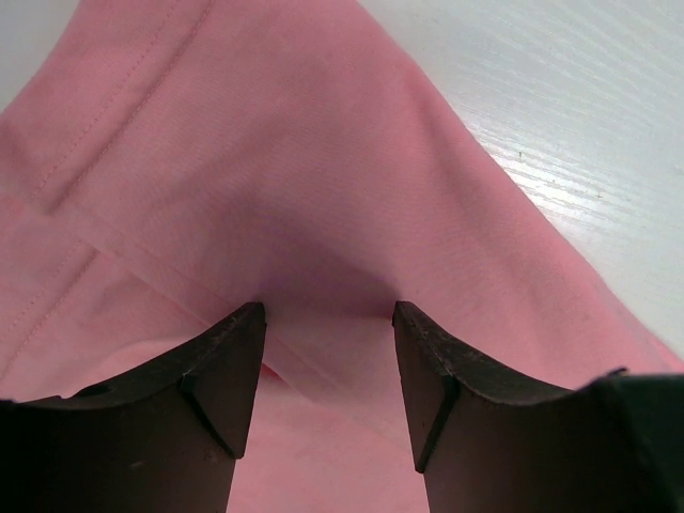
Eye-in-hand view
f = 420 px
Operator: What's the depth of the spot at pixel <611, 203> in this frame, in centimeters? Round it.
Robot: 15 centimeters
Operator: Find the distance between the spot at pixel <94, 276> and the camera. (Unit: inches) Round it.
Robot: 6 inches
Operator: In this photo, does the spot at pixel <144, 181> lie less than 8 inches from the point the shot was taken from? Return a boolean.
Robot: True
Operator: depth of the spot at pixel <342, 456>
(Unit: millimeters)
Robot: 180 millimeters
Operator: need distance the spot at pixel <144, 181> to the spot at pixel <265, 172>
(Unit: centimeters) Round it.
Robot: 4 centimeters
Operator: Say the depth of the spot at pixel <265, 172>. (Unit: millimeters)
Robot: 130 millimeters
